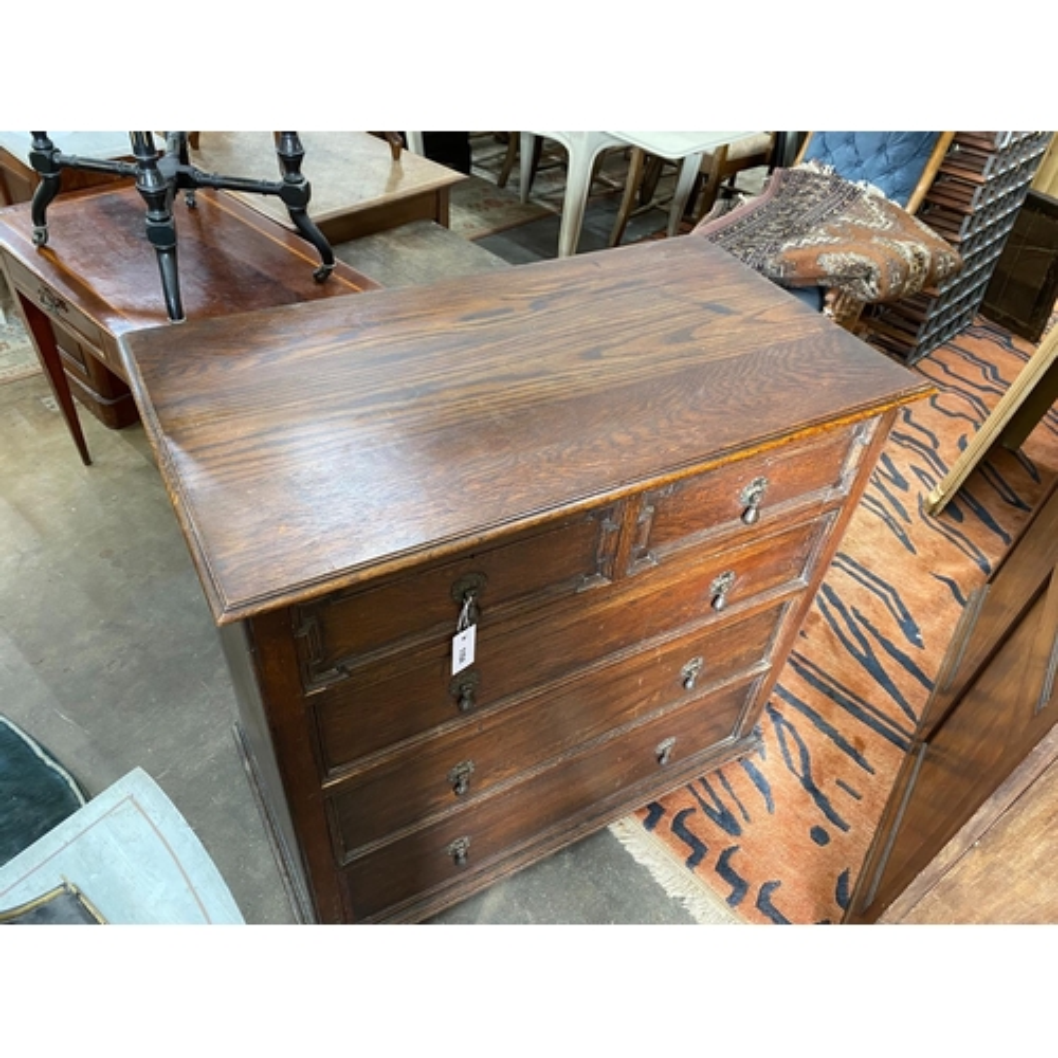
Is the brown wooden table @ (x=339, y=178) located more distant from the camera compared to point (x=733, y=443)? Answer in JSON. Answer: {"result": true}
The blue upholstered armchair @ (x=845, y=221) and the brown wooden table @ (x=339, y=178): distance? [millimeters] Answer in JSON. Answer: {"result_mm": 1153}
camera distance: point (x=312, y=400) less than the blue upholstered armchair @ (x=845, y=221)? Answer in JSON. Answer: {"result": true}
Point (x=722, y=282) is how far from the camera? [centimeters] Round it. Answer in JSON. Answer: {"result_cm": 144}
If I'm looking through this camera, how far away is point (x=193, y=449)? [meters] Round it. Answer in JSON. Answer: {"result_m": 1.11}
